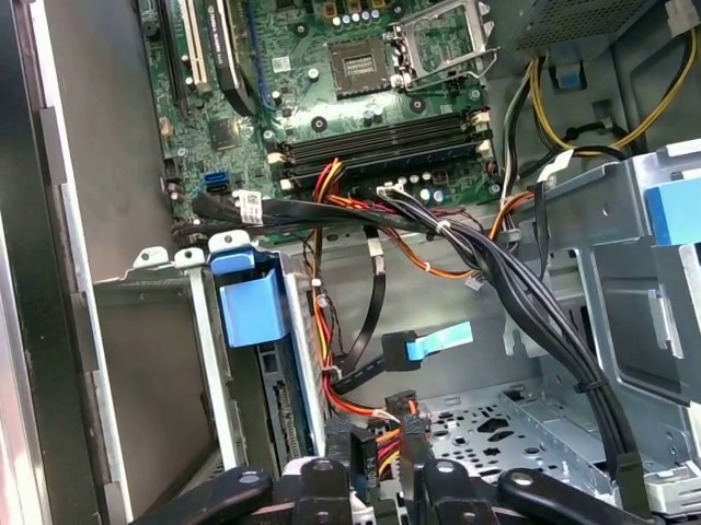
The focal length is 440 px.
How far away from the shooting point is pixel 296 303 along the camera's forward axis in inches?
7.52

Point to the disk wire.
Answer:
[367, 439]

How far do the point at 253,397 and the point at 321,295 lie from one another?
0.088m

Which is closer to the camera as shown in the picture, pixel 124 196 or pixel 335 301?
pixel 124 196

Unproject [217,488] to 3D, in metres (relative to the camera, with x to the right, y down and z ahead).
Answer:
(-0.030, 0.050, 0.098)

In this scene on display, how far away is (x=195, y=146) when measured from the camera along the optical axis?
325 mm

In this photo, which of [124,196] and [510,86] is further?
[510,86]

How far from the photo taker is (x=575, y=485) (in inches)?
7.80

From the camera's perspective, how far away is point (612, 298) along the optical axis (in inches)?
8.20

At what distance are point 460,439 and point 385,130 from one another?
21.7cm

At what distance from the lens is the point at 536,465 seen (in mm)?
219

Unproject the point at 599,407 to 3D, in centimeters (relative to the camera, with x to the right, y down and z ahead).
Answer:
(11.3, 6.3, 19.4)

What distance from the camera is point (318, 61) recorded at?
325 mm

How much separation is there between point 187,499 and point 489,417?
0.247 meters

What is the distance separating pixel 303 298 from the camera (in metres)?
0.219

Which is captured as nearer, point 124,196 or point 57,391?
point 57,391

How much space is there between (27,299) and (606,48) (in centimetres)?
39.1

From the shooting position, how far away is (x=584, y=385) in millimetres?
200
